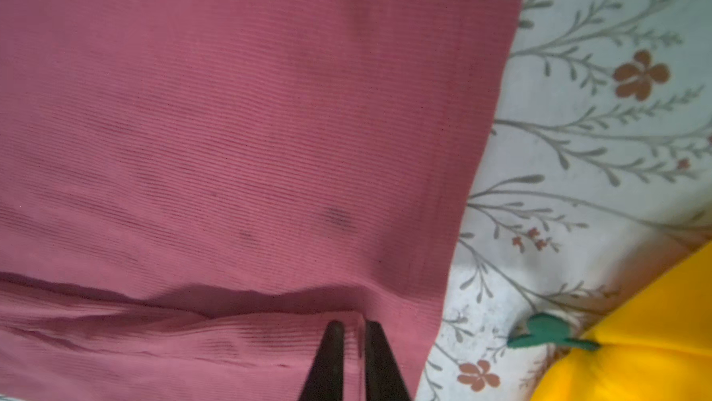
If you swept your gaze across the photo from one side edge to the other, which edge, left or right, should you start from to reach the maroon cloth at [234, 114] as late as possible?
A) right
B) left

A) right

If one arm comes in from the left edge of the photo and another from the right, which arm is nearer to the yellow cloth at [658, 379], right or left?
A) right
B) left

A) right

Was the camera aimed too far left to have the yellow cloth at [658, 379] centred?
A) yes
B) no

A) yes

